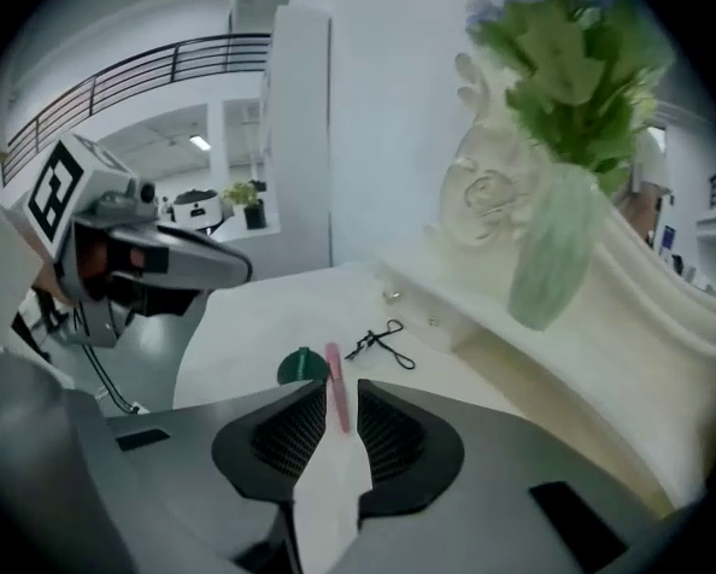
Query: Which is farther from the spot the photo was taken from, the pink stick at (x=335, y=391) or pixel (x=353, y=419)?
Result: the pink stick at (x=335, y=391)
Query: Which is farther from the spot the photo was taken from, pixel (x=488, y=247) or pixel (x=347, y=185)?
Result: pixel (x=347, y=185)
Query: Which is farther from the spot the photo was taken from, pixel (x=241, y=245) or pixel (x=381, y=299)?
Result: pixel (x=241, y=245)
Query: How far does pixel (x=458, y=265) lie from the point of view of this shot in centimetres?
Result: about 24.3 cm
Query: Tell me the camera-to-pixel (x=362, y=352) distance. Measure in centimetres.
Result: about 21.3 cm
